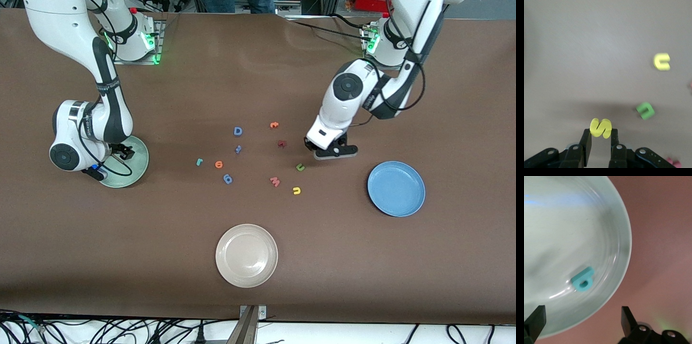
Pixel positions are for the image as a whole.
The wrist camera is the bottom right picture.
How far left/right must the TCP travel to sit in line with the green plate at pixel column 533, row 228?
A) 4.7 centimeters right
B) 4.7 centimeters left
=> B
